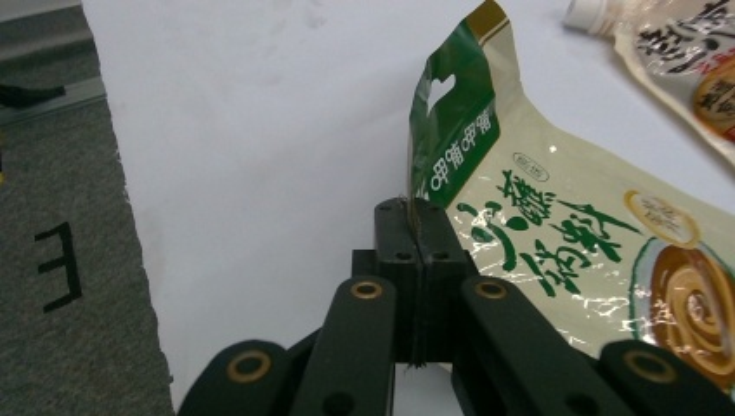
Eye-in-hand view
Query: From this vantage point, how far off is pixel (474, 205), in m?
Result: 0.154 metres
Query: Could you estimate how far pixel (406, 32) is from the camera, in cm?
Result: 22.5 centimetres
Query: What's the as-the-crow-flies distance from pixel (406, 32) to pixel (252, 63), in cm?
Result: 9.2 centimetres
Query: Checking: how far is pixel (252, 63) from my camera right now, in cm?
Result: 20.8 centimetres
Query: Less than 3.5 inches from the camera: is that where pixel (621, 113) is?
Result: No
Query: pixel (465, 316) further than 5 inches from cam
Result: No
